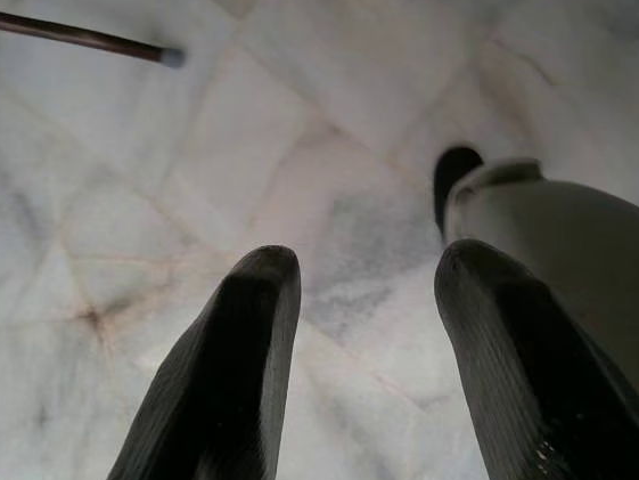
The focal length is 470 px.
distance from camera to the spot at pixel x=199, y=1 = 60 centimetres
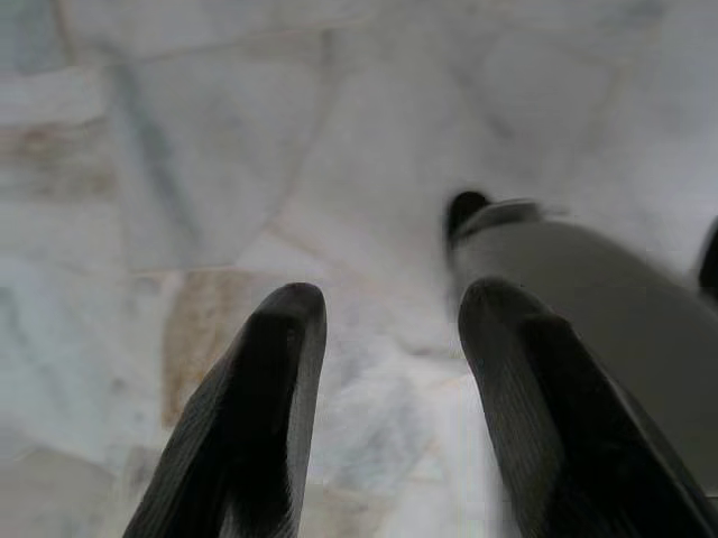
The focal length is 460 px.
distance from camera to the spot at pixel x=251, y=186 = 62 centimetres
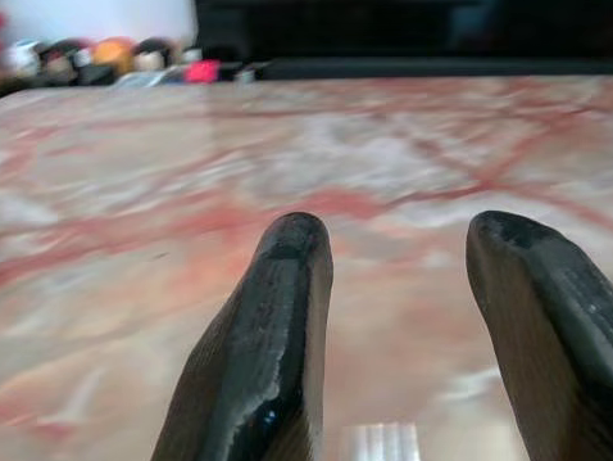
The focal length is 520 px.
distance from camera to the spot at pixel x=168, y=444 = 6 centimetres
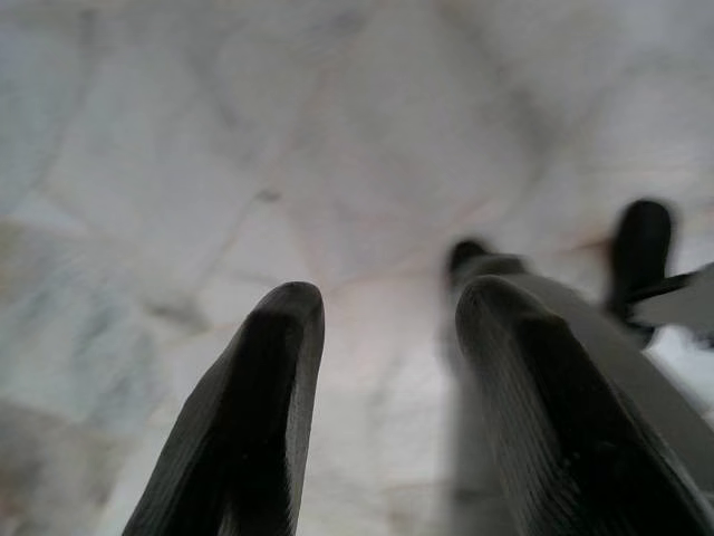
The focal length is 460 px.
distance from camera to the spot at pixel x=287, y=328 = 7 centimetres
